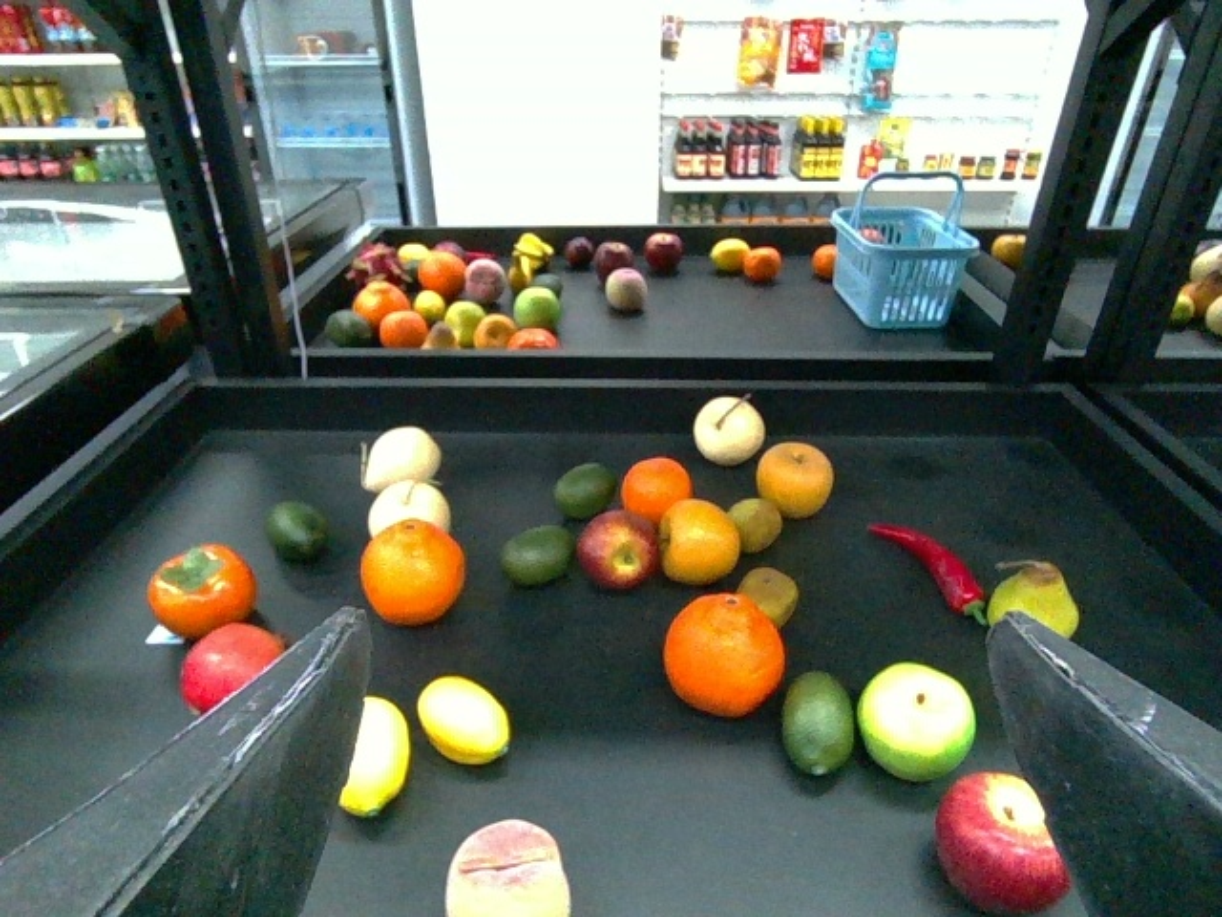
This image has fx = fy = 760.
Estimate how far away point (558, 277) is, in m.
1.649
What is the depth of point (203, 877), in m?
0.066
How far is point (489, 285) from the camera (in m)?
1.495
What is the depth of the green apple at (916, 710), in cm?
55.2
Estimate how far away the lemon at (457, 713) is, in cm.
60.3
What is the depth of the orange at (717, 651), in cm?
59.5
